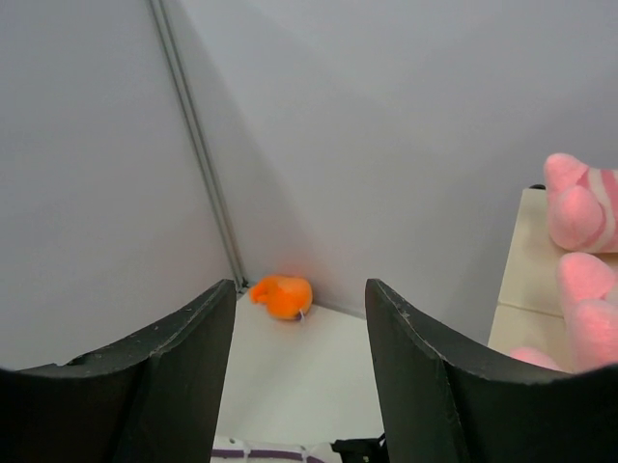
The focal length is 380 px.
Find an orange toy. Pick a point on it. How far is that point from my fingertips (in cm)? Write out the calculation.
Where the fingertips would meet: at (299, 286), depth ~ 14.9 cm
Orange toy: at (286, 296), depth ~ 93.3 cm
Ahead = object depth - fingertip depth = 93.3 - 14.9 = 78.4 cm
Right of the fingertips ~ -5.2 cm
Down from the fingertips ~ 13.2 cm
Straight-line distance = sqrt(ahead**2 + right**2 + down**2) = sqrt(78.4**2 + (-5.2)**2 + 13.2**2) = 79.7 cm
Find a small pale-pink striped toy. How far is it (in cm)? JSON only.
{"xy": [582, 192], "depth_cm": 30.6}
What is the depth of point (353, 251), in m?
0.878
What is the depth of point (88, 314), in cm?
79.8
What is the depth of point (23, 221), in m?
0.673
